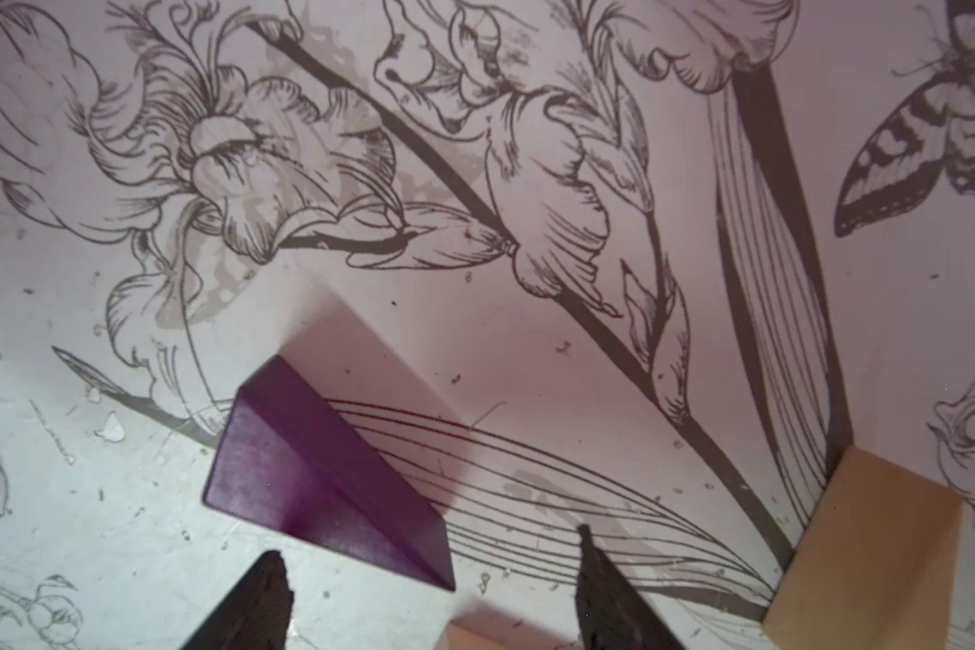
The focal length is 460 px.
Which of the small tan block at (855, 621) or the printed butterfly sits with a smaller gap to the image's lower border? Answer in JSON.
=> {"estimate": "the small tan block"}
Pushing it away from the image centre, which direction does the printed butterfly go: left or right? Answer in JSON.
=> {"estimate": "right"}
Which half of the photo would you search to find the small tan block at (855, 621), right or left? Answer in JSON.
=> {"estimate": "right"}
